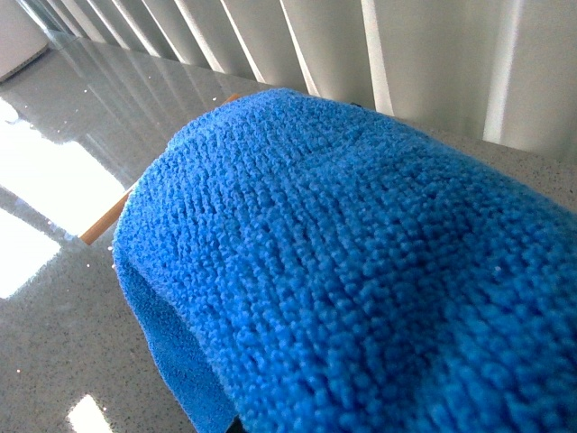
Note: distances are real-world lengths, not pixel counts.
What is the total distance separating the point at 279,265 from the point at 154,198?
4.0 centimetres

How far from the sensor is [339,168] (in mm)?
74

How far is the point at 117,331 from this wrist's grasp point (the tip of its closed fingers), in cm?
43.8

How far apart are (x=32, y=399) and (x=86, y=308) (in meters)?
0.118

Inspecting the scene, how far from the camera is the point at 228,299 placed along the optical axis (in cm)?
6.5

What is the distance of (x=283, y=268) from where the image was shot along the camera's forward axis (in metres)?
0.064

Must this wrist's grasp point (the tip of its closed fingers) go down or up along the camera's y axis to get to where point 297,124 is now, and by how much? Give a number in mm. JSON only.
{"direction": "up", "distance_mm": 46}

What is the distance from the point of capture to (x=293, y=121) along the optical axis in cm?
8.7

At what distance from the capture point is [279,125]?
3.41 inches

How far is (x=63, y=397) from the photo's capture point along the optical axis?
16.72 inches

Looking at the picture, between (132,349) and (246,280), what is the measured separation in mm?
435

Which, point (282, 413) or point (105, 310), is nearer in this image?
point (282, 413)

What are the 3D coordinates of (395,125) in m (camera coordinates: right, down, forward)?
(0.026, -0.023, 0.087)

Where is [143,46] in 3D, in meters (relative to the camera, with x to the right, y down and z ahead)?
(-0.387, -0.466, 0.949)

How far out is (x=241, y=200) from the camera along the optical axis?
73 millimetres

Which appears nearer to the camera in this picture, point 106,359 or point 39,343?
point 106,359

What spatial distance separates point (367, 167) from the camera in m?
0.073

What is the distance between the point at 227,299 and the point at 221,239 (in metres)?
0.012

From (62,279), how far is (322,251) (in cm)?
60.3

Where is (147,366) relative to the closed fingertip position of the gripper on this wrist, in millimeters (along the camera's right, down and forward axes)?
(-171, 146, 312)

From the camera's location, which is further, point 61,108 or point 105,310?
point 61,108

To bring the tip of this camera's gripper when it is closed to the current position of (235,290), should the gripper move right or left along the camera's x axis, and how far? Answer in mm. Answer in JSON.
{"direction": "left", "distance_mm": 17}

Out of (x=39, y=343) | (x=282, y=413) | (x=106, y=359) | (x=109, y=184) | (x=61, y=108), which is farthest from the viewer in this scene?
(x=61, y=108)

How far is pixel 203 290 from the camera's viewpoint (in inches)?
2.68

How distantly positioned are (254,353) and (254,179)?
0.035 meters

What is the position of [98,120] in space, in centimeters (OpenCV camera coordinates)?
(-44.8, -23.7, 84.0)

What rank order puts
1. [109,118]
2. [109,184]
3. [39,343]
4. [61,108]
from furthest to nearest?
[61,108], [109,118], [109,184], [39,343]
